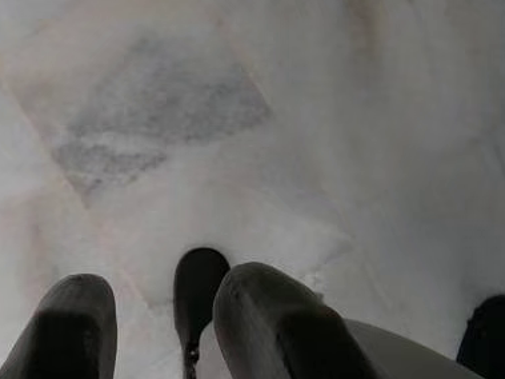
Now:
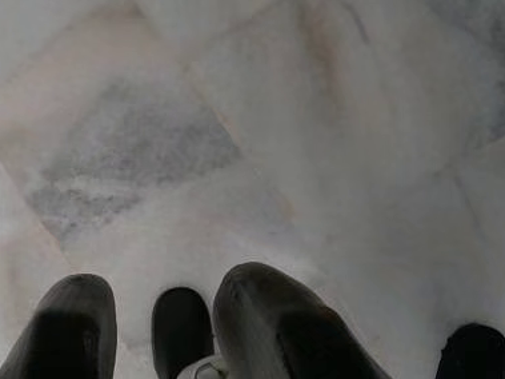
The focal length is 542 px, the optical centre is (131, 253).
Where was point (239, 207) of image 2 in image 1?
[267, 168]
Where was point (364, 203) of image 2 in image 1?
[396, 168]
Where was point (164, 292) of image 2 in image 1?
[188, 252]
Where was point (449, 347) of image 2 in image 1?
[476, 318]
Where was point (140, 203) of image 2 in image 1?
[167, 161]
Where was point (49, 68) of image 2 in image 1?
[79, 20]
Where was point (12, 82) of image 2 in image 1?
[40, 33]
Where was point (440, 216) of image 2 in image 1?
[475, 185]
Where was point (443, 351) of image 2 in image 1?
[469, 322]
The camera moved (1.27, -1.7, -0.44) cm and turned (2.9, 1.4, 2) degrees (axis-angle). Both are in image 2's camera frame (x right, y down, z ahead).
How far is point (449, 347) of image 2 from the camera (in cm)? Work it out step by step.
Match in image 1: (476, 318)
Lens distortion: small
Corrected for the turn = (476, 318) rotated by (-2.9, -1.4, -2) degrees = (462, 333)
Disparity in y = 333 - 347 = -14 px
Pixels from centre = 333 - 253 = 80 px
Depth = (focal length · move down - pixels from centre · move ahead) / disparity = (542 · (-1.7) - 80 · (-0.44)) / (-14) = (-921.4 - (-35.2)) / (-14) = -886.2 / (-14) = 63.3 cm
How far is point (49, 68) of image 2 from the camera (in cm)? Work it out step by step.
Match in image 1: (79, 20)
Lens distortion: small
Corrected for the turn = (79, 20) rotated by (-2.9, -1.4, -2) degrees = (59, 53)
Disparity in y = 53 - 68 = -15 px
Pixels from centre = 53 - 253 = -200 px
Depth = (focal length · move down - pixels from centre · move ahead) / disparity = (542 · (-1.7) - (-200) · (-0.44)) / (-15) = (-921.4 - 88) / (-15) = -1009.4 / (-15) = 67.3 cm
